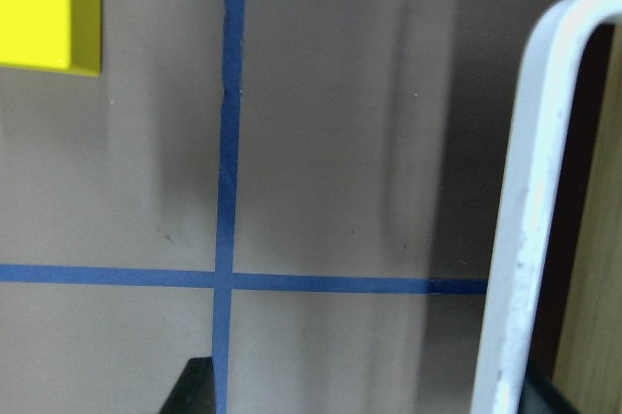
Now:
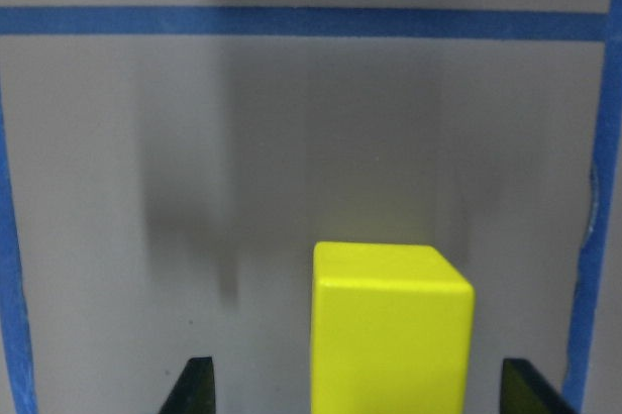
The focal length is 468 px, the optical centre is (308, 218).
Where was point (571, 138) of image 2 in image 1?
out of view
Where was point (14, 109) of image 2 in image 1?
out of view
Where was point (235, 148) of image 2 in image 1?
out of view
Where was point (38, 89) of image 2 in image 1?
out of view
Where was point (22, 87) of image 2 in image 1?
out of view
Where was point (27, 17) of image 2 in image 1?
out of view
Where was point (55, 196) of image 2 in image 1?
out of view
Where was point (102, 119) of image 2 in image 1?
out of view
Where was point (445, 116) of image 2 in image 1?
out of view
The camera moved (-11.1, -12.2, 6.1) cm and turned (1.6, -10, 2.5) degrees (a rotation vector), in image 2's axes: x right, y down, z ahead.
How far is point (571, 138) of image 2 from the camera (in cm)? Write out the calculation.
Match in image 1: out of view, so can't triangulate
Depth ~ 17.9 cm
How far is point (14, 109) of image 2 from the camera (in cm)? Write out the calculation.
Match in image 1: out of view, so can't triangulate
Depth ~ 17.9 cm
